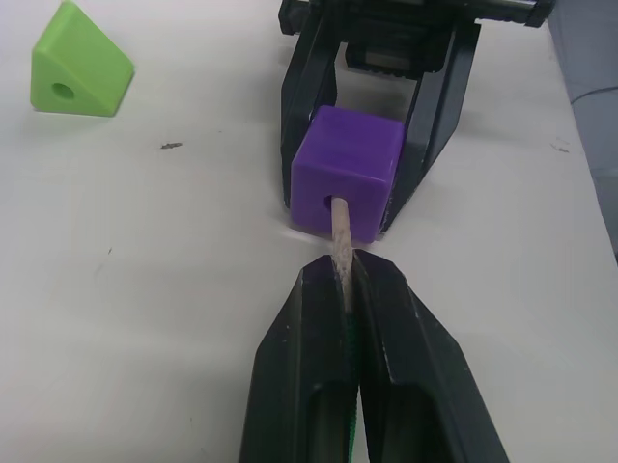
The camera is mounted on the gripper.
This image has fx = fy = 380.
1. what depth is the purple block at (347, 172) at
4.0 inches
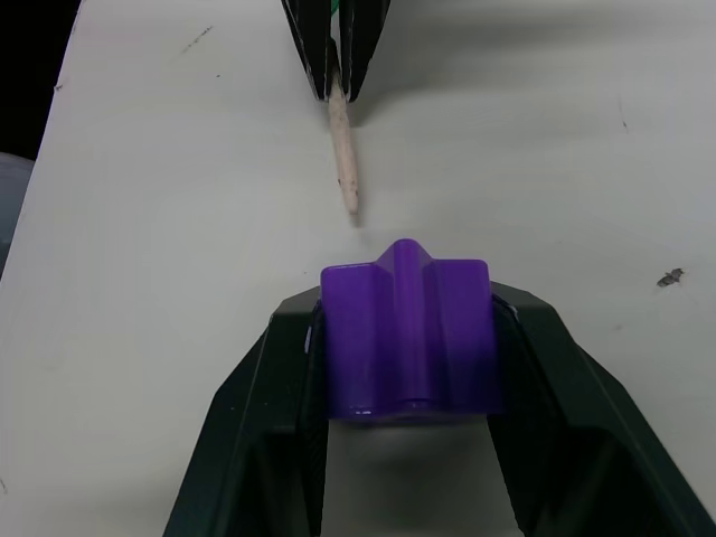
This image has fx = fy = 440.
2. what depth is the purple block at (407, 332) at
3.0 inches
